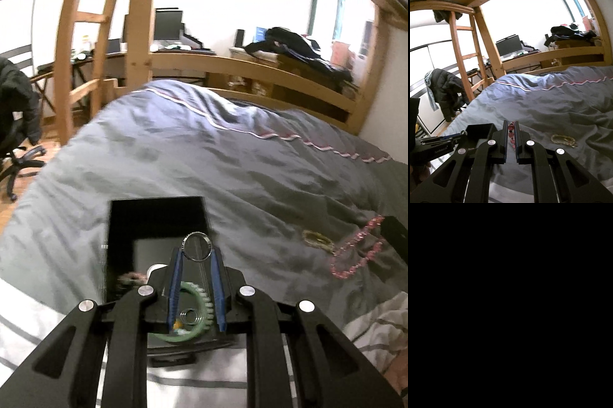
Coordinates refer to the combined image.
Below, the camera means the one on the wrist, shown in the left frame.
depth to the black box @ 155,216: 24.6 centimetres
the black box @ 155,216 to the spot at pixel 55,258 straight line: 14.6 centimetres
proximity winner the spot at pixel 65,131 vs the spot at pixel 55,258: the spot at pixel 55,258
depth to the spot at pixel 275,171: 38.1 centimetres
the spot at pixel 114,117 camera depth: 33.3 centimetres
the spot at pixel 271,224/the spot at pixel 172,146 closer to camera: the spot at pixel 271,224
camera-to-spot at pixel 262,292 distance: 7.6 centimetres
